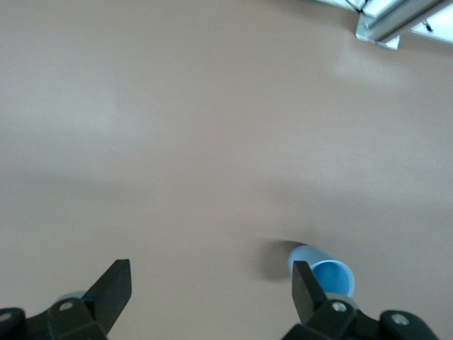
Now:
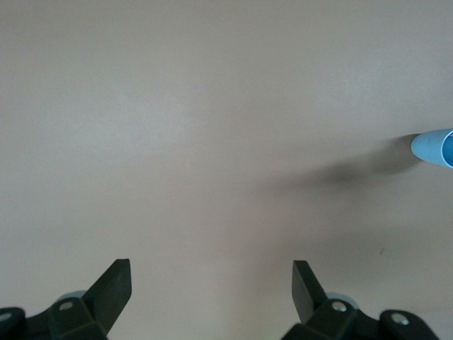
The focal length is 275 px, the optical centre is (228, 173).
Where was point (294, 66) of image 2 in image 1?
[184, 113]
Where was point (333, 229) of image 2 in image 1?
[169, 323]
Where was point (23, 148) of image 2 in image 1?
out of view
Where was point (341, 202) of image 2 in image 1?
[189, 293]
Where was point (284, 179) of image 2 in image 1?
[127, 243]
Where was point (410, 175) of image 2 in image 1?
[280, 288]
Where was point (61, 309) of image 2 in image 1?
on the gripper
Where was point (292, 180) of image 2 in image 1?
[137, 248]
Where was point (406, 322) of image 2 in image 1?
on the gripper
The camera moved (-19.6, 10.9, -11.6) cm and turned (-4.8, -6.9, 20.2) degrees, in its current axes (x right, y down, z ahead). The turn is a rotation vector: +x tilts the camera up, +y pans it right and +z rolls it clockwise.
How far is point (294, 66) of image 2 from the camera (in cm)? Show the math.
In image 1: (184, 113)
Lens distortion: small
With the camera's turn undone = (184, 113) rotated by (4.8, 6.9, -20.2) degrees = (194, 103)
Shift in x = 194 - 294 = -100 px
Pixels from centre = 194 - 228 = -34 px
Depth = (focal length × move right - pixels from centre × move ahead) / shift = (275 × (-19.6) - (-34) × (-11.6)) / (-100) = (-5390 - 394.4) / (-100) = -5784.4 / (-100) = 57.8 cm
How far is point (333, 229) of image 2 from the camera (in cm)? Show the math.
In image 1: (169, 323)
Lens distortion: small
With the camera's turn undone = (169, 323) rotated by (4.8, 6.9, -20.2) degrees = (252, 299)
Shift in x = 252 - 333 = -81 px
Pixels from centre = 252 - 228 = 24 px
Depth = (focal length × move right - pixels from centre × move ahead) / shift = (275 × (-19.6) - 24 × (-11.6)) / (-81) = (-5390 - (-278.4)) / (-81) = -5111.6 / (-81) = 63.1 cm
